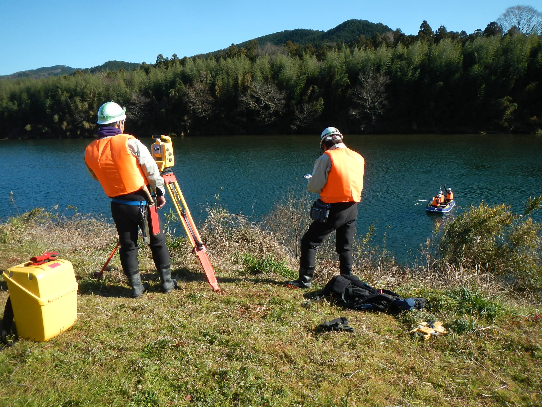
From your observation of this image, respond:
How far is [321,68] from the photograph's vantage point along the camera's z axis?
150ft

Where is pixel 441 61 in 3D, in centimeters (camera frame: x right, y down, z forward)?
(1849, -1531, 3994)

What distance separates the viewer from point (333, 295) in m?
3.97

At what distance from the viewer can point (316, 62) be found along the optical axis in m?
47.5

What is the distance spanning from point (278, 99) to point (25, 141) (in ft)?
111

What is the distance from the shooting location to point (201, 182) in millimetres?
20562

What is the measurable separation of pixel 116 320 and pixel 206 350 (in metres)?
1.02

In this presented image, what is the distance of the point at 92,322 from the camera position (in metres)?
3.34

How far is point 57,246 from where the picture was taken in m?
6.31

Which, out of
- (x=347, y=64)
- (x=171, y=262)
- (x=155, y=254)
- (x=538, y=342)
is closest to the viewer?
(x=538, y=342)

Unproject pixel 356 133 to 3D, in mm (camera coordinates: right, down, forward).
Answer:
(9678, -7943, 41719)

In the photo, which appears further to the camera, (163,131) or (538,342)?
(163,131)

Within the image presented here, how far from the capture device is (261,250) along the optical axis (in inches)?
244

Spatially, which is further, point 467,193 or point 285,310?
point 467,193

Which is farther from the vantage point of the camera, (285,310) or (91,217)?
(91,217)

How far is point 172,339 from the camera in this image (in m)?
3.05

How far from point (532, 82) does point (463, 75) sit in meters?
6.31

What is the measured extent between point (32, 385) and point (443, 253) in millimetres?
8096

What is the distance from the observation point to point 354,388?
8.29ft

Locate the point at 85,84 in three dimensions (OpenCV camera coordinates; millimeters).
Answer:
(-25955, -16557, 51594)

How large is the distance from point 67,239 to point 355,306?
6196 mm

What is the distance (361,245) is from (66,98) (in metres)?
54.3

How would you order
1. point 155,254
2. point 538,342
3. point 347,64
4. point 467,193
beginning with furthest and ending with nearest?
point 347,64 > point 467,193 > point 155,254 > point 538,342
